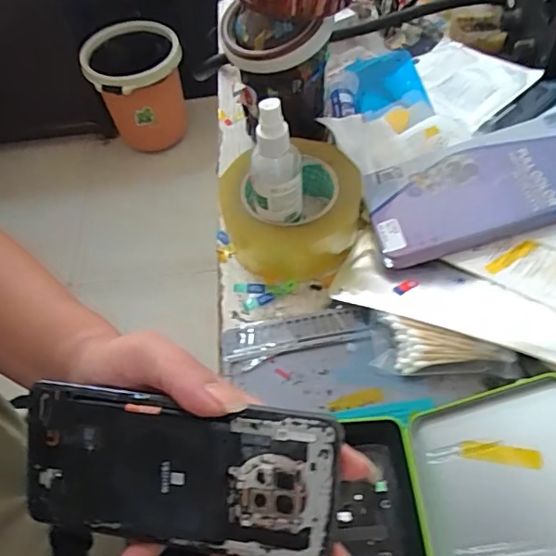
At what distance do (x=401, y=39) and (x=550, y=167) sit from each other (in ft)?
0.943

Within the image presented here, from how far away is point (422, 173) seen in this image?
17.37 inches

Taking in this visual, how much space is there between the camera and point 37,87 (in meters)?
1.559

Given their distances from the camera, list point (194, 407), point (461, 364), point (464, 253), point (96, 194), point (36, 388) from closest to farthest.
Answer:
point (194, 407)
point (36, 388)
point (461, 364)
point (464, 253)
point (96, 194)

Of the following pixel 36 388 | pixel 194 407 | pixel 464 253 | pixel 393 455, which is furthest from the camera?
pixel 464 253

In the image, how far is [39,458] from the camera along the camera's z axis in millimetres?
271

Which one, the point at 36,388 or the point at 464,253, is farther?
the point at 464,253

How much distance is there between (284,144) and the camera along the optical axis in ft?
1.204

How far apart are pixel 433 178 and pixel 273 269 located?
0.497 feet

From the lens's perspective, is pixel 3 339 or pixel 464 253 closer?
pixel 3 339

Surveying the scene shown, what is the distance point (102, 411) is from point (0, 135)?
1728 millimetres

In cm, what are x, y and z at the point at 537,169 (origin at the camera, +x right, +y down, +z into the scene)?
(20.3, -8.5, 41.3)

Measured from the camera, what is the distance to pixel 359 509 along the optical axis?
0.315 m

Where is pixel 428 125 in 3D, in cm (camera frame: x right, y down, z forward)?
(14.1, -14.2, 49.3)

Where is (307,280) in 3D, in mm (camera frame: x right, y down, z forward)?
(24, 2, 437)

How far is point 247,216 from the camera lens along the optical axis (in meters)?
0.425

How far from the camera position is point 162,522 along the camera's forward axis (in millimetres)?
256

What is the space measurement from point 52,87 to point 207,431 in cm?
157.9

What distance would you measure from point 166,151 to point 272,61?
1300 mm

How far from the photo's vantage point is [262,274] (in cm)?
44.3

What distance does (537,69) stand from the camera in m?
0.497

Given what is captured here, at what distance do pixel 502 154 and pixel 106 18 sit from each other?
1.430 m

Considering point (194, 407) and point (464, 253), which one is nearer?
point (194, 407)
